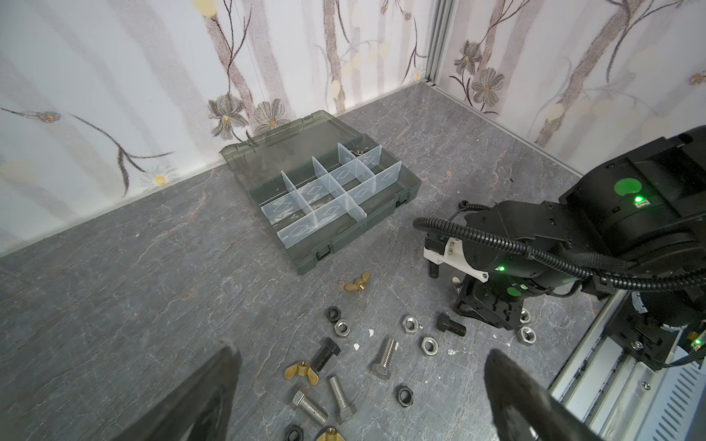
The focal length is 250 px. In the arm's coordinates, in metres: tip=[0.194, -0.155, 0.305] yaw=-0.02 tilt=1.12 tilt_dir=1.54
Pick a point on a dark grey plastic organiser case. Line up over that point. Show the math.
Dark grey plastic organiser case: pixel (346, 245)
Going straight down, the gripper lands at: (353, 403)
Offset right in the picture ≈ -0.017 m
Offset up in the picture ≈ 0.233 m
Picture right, in the arm's axes = (cos(yaw), sin(yaw)) = (cos(-0.02), sin(-0.02)) = (1.000, -0.020)
Picture up, in the arm's axes = (-sin(yaw), cos(yaw)) = (0.020, 1.000)
Move = offset right × picture right + offset up × picture up = -0.017 × (1.000, -0.020) + 0.233 × (0.020, 1.000) = (-0.012, 0.233) m
Target = tip + move = (0.194, -0.155) + (-0.012, 0.233) = (0.182, 0.078) m
Distance to move = √((-0.012)² + 0.233²) = 0.233 m
Lined up before moving (within 0.02 m)? 0.233 ≥ 0.02, so no
